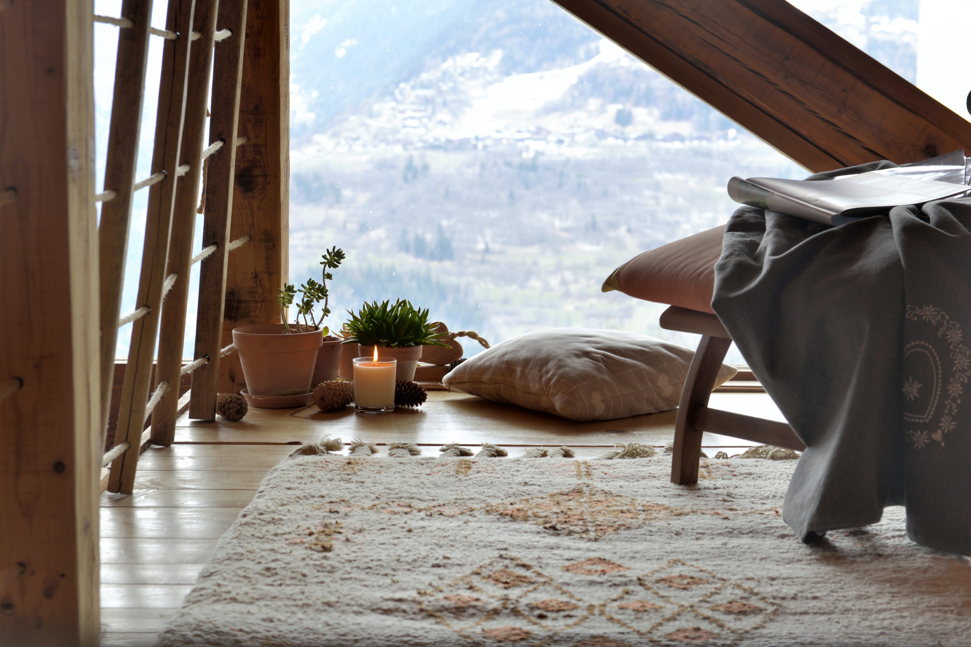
(1) Camera-to-spot at pixel (9, 261) range?
a) 3.6 feet
b) 2.6 feet
Solution: a
(2) Tell me the distance between the camera and the beige throw pillow.
a) 0.8 feet
b) 3.0 feet
c) 1.6 feet
d) 5.9 feet
Solution: d
(3) Say whether the terracotta flower pot near (277, 359) is located less than 4 feet from the camera that shot this.
a) Yes
b) No
Solution: b
(4) Guess how far the terracotta saucer is from the lens.
a) 1.8 feet
b) 3.3 feet
c) 6.1 feet
Solution: c
(5) What depth does the camera see the spot at pixel (809, 418) at?
a) 2.7 feet
b) 4.2 feet
c) 1.7 feet
Solution: b
(6) How do the spot at pixel (9, 365) and the white candle compare, which is closer to the camera?
a) the spot at pixel (9, 365)
b) the white candle
Solution: a
(7) Guess how far the spot at pixel (796, 133) is from the lens.
a) 6.5 feet
b) 1.5 feet
c) 3.1 feet
Solution: a
(8) How far is it from the terracotta saucer near (276, 401) over to the beige throw pillow near (579, 372)?
a) 1.6 feet
b) 0.7 feet
c) 0.3 feet
Solution: a
